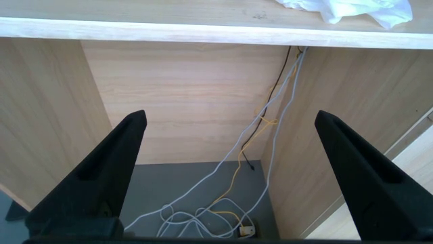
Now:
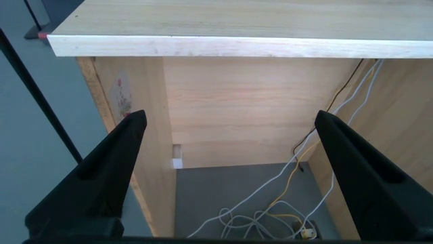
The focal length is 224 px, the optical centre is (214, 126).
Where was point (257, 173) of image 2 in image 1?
[206, 169]
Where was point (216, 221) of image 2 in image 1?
[154, 216]
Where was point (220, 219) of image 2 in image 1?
[161, 215]
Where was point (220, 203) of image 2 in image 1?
[163, 197]
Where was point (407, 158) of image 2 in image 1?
[320, 157]
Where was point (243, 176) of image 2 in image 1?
[192, 172]
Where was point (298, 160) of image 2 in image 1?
[247, 159]
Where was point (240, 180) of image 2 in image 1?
[188, 176]
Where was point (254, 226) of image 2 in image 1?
[193, 223]
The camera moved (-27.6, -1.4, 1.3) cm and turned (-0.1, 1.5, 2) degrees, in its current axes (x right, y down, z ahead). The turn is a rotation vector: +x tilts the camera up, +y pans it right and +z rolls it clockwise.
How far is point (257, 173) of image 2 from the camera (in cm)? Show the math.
Same point in image 1: (206, 169)
Lens distortion: small
Without the rotation = (206, 169) rotated by (0.1, -1.5, -2) degrees = (202, 169)
Parallax in x = 202 - 257 = -55 px
Pixels from centre = 202 - 214 = -12 px
Depth = (focal length × move right - pixels from centre × move ahead) / parallax = (224 × (-27.6) - (-12) × 1.3) / (-55) = (-6182.4 - (-15.6)) / (-55) = -6166.8 / (-55) = 112.1 cm
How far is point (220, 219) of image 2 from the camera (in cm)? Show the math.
Same point in image 1: (161, 215)
Lens distortion: small
Without the rotation = (161, 215) rotated by (0.1, -1.5, -2) degrees = (158, 217)
Parallax in x = 158 - 220 = -62 px
Pixels from centre = 158 - 214 = -56 px
Depth = (focal length × move right - pixels from centre × move ahead) / parallax = (224 × (-27.6) - (-56) × 1.3) / (-62) = (-6182.4 - (-72.8)) / (-62) = -6109.6 / (-62) = 98.5 cm
